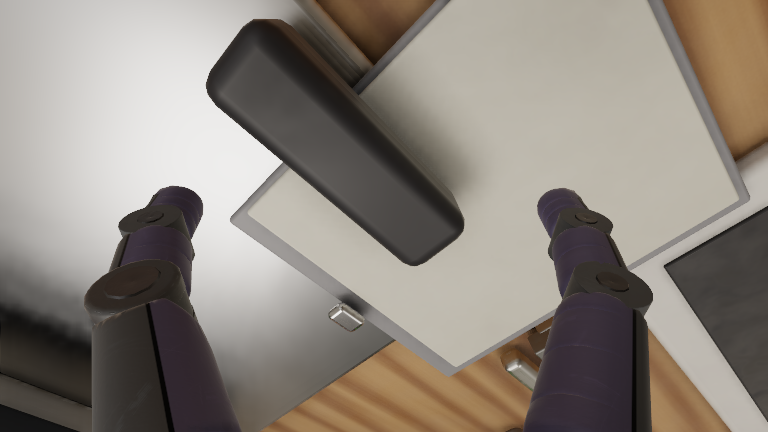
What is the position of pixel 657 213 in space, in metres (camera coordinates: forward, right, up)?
(0.259, 0.206, 0.002)

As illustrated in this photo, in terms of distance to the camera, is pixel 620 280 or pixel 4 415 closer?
pixel 620 280

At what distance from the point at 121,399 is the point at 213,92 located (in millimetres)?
141

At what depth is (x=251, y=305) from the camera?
31.1 cm

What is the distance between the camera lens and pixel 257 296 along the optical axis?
0.306m

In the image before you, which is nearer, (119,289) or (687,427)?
(119,289)

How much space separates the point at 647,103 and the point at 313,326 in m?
0.314

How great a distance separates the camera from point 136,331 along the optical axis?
0.221 ft

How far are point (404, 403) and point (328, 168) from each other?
1.200 feet

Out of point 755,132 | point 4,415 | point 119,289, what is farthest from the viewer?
point 4,415

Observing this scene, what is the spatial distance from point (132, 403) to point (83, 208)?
0.896 ft

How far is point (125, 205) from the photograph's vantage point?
0.255 m

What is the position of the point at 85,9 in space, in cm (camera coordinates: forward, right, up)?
(19.3, -16.8, 11.6)

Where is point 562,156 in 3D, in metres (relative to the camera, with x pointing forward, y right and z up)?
(0.233, 0.122, 0.041)

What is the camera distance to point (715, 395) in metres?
0.412

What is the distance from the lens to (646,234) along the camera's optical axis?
268 millimetres

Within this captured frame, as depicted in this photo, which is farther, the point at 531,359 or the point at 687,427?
the point at 687,427

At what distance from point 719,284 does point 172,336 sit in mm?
427

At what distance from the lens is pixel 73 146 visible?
0.232 m

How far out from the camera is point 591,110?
0.717ft

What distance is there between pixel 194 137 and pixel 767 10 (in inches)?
15.27

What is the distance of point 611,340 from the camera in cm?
6.9

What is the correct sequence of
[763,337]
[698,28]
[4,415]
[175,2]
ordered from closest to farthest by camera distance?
[175,2], [698,28], [4,415], [763,337]
